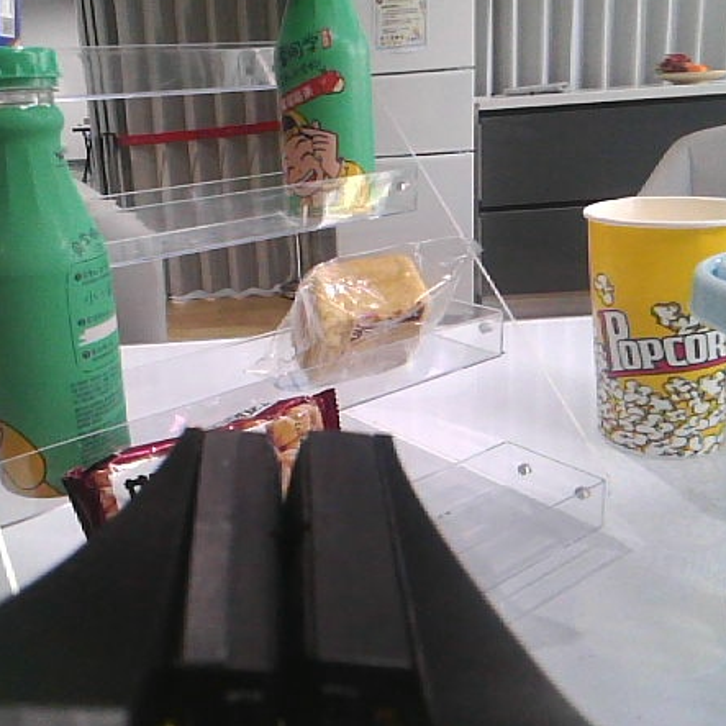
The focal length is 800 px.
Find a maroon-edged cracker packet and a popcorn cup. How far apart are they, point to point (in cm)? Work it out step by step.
Maroon-edged cracker packet: at (115, 480), depth ~ 34.5 cm
Popcorn cup: at (669, 325), depth ~ 54.9 cm
Gap across the image ~ 33.8 cm
Depth gap = 54.9 - 34.5 = 20.4 cm
Straight-line distance = sqrt(gap across the image**2 + depth gap**2) = sqrt(33.8**2 + 20.4**2) = 39.5 cm
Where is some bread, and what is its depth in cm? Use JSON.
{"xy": [366, 312], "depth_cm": 45.8}
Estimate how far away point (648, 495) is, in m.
0.533
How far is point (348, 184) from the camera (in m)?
0.539
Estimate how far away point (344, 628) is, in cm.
7.3
